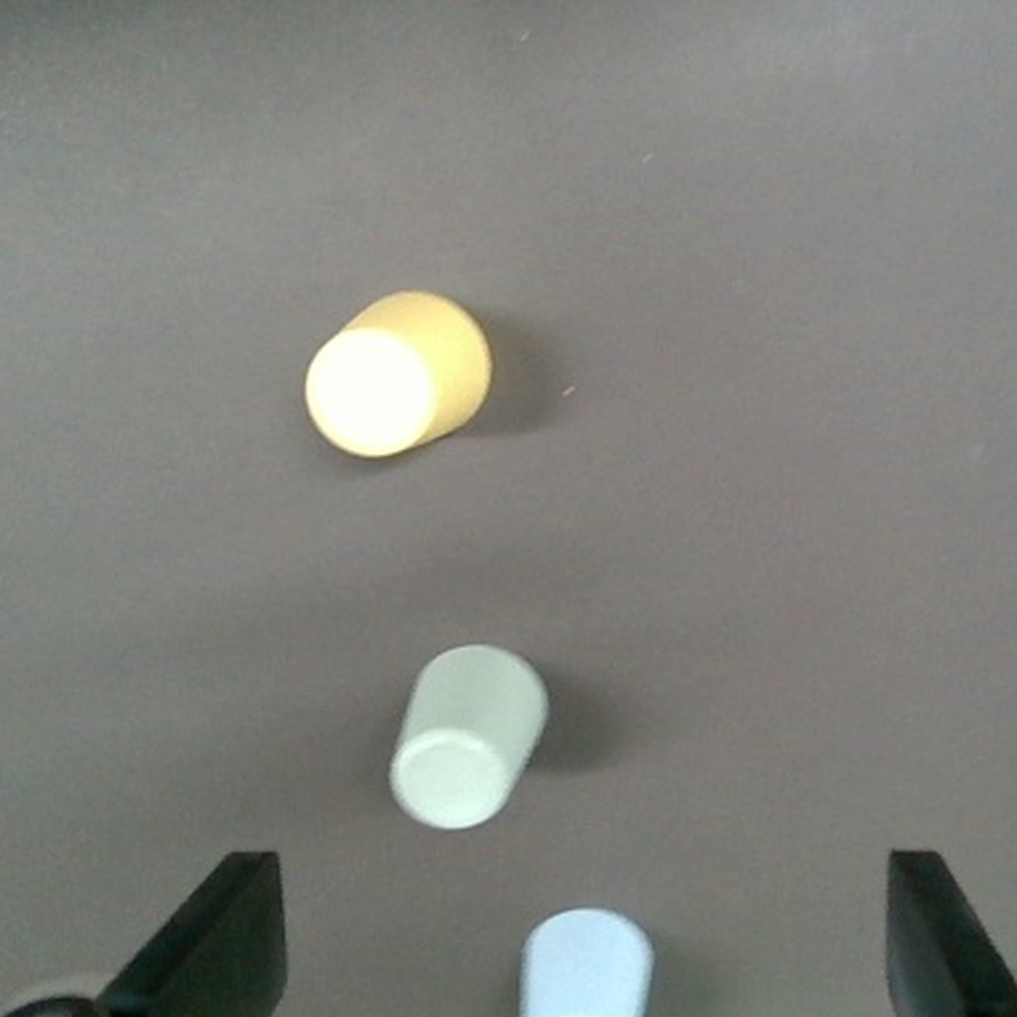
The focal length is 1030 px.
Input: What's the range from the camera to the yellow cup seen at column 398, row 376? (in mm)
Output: 450
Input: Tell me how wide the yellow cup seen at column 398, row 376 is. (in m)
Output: 0.067
